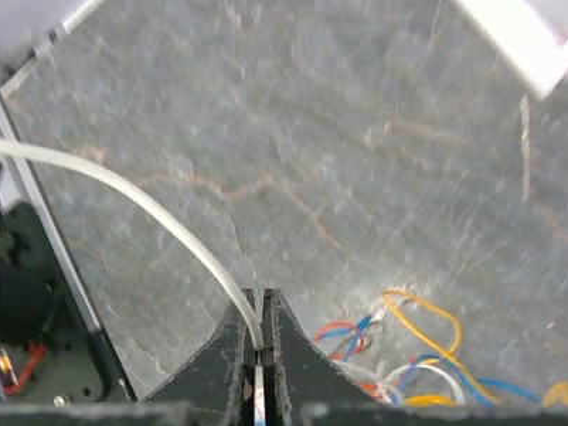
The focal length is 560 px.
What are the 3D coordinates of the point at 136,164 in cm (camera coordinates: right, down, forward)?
(-12.1, -3.9, 45.4)

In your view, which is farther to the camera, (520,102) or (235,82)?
(235,82)

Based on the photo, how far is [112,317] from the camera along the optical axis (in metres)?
0.418

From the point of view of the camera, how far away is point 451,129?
14.43 inches

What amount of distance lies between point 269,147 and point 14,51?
1.153ft

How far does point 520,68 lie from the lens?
1.092 ft

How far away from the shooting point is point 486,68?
371 millimetres

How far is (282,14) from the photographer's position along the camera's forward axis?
0.446 meters

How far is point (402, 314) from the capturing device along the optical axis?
1.122ft

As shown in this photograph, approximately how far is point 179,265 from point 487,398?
0.228 metres

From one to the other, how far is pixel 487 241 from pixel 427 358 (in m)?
0.080

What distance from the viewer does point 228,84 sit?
0.445 m

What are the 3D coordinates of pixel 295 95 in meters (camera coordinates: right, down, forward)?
(0.008, -0.087, 0.419)

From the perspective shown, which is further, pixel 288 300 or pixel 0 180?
pixel 0 180

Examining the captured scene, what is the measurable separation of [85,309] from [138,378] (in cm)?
7.5

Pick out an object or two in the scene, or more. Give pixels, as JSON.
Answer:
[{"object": "white cable", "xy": [99, 177]}]

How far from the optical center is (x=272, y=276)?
381 mm

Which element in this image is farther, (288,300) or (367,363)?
(288,300)
